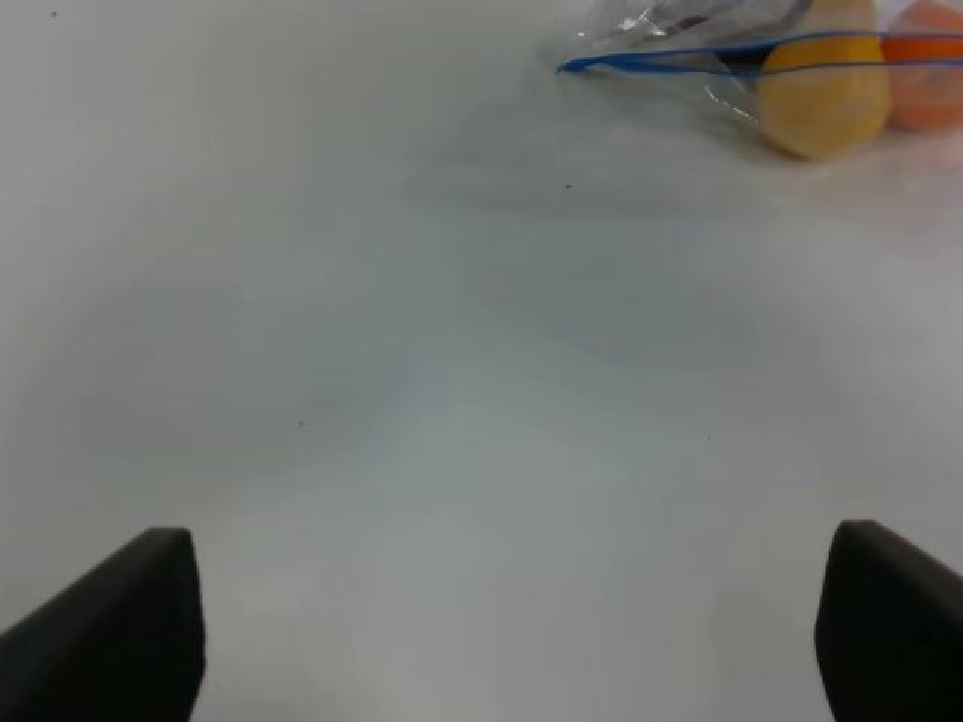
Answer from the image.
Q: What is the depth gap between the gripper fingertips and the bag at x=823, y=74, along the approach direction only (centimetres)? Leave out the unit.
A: 35.7
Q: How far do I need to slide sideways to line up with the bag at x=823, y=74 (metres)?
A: right by 0.158
